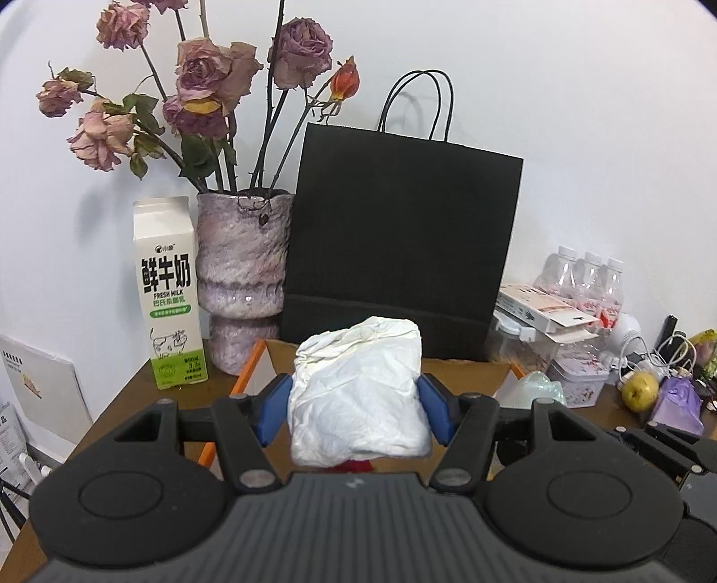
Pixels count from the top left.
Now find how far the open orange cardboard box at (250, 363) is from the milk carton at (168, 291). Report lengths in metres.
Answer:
Approx. 0.128m.
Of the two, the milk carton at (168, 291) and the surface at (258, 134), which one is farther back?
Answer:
The surface at (258, 134).
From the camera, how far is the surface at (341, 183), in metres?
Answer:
Approx. 0.355m.
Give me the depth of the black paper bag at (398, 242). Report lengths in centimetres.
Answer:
Approx. 37.3cm.
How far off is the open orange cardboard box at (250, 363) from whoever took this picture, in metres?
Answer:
Approx. 0.339m.
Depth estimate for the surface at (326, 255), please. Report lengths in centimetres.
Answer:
Approx. 38.1cm.
